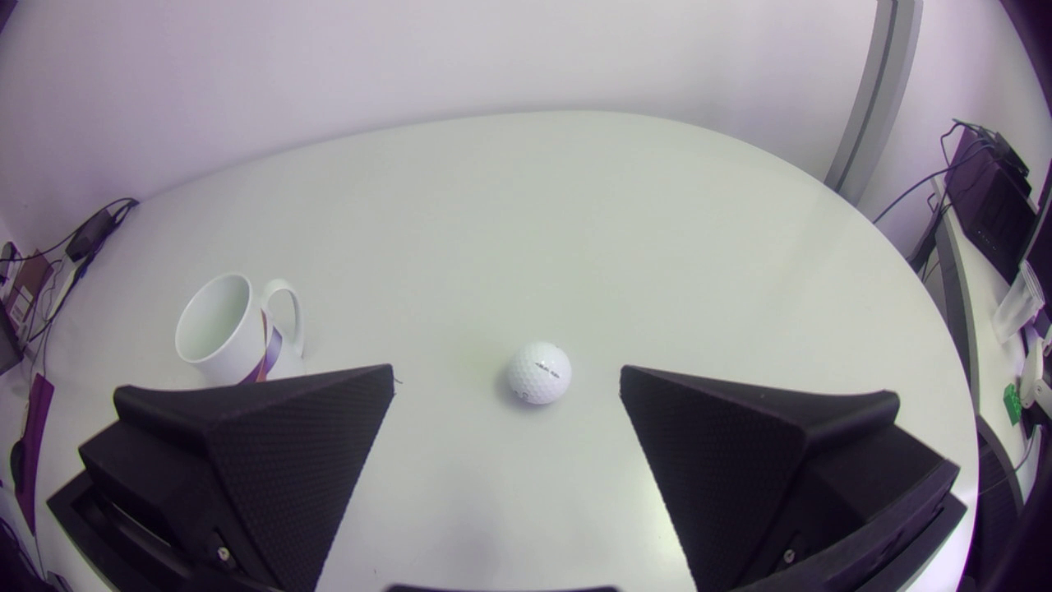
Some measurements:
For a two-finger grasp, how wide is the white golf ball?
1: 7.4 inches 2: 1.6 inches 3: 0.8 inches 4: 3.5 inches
2

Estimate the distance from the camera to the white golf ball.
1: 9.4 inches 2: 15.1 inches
1

